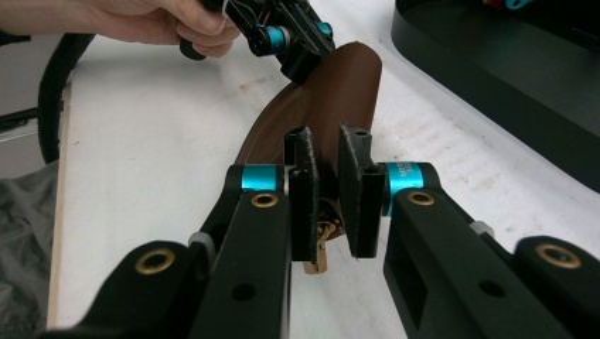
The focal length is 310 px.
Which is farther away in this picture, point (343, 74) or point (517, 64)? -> Point (517, 64).
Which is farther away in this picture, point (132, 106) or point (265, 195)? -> Point (132, 106).
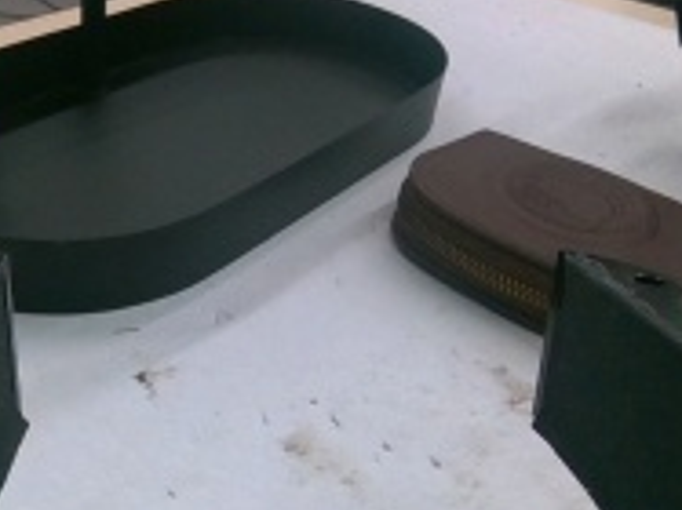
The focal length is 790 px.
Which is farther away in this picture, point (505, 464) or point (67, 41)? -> Point (67, 41).
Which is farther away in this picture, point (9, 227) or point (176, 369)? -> Point (9, 227).
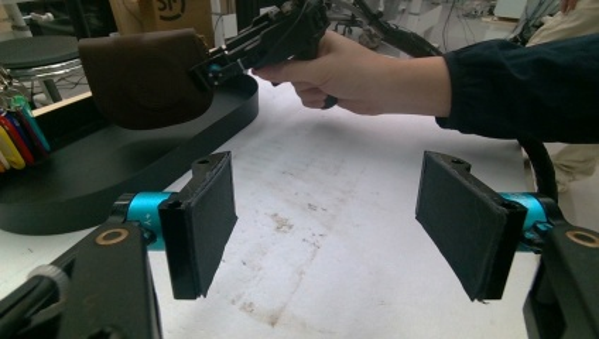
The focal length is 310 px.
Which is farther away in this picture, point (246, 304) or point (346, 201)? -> Point (346, 201).
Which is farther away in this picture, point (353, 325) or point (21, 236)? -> Point (21, 236).
